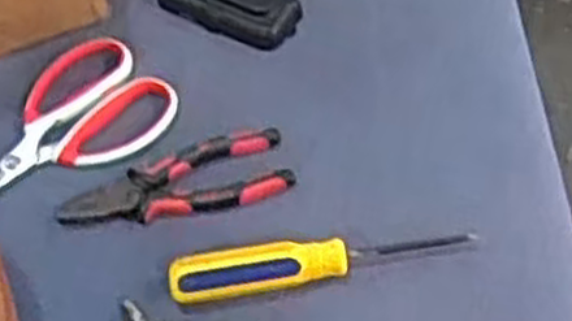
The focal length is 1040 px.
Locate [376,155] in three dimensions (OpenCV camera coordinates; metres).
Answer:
(0.064, -0.004, 0.738)

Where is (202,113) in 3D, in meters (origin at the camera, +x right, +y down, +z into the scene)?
(-0.059, -0.033, 0.754)

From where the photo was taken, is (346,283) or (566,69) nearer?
(346,283)

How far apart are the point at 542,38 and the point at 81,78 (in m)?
1.07

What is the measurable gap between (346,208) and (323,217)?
0.02 m

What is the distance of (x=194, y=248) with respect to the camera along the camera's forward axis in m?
0.70

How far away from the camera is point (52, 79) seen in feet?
2.54

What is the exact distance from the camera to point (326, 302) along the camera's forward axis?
0.68m

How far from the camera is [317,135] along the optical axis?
0.75m

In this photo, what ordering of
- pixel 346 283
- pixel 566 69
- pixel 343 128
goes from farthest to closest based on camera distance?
pixel 566 69
pixel 343 128
pixel 346 283

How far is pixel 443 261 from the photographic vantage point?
2.282ft

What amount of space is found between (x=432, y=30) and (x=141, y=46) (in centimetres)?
22.5

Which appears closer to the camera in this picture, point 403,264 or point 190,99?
point 403,264

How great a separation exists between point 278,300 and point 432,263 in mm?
107

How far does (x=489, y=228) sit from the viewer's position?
2.325 feet

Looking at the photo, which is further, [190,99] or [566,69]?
[566,69]

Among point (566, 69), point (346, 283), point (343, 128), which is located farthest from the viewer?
point (566, 69)

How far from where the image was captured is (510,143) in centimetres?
75.2

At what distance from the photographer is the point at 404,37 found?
0.81 metres

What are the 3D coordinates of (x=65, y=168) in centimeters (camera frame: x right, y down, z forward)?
(-15.2, 0.6, 74.7)

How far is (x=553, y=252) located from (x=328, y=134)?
7.11 inches

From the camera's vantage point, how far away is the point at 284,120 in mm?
752

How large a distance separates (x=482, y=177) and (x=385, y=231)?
0.09m
